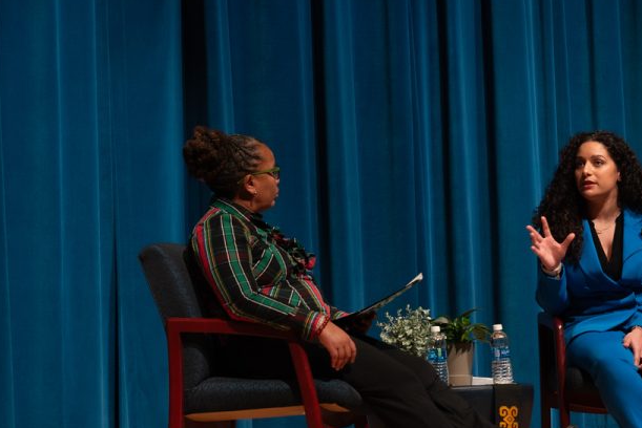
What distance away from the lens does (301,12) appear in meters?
10.3

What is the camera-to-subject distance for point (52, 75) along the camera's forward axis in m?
9.36

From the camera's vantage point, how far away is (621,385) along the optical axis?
24.3 feet

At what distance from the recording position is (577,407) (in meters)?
7.86

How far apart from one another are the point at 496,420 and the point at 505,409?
0.05 m

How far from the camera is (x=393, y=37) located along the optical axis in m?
10.8

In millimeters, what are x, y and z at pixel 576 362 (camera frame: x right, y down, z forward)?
(702, 409, 7776)

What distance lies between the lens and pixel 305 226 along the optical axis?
1025cm

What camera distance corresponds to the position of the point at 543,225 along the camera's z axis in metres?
8.10

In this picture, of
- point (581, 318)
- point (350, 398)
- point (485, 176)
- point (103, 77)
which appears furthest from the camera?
point (485, 176)

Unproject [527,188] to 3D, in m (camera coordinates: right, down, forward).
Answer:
(0.83, -0.10, 11.31)

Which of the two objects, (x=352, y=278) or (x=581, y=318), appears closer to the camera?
(x=581, y=318)

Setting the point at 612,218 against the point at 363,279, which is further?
the point at 363,279

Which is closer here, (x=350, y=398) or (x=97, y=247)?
(x=350, y=398)

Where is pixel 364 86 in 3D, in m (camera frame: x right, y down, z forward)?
(0.16, -0.48, 10.73)

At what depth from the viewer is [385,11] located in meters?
10.8

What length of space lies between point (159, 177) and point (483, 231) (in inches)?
78.6

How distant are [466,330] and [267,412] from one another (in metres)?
1.89

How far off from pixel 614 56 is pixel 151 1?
2.89m

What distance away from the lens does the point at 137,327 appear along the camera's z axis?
967 centimetres

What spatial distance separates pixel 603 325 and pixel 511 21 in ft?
12.1

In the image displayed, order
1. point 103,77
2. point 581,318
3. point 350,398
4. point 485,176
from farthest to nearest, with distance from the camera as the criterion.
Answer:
point 485,176 → point 103,77 → point 581,318 → point 350,398

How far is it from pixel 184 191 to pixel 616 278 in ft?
7.46
